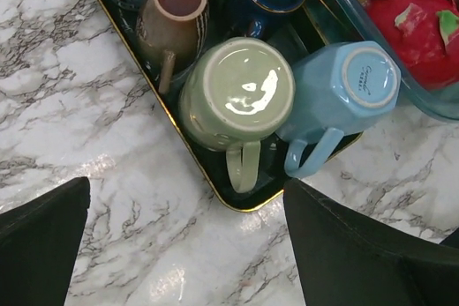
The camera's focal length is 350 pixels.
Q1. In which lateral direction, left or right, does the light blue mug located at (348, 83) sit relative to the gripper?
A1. right

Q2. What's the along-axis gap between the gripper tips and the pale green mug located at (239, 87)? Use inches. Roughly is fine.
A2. 5 inches

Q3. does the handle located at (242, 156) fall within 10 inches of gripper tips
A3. yes

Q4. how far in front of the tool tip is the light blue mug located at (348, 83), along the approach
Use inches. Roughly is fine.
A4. 4 inches

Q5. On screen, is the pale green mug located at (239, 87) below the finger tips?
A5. no

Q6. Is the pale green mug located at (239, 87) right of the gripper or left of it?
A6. right

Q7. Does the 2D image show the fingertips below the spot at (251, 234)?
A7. no

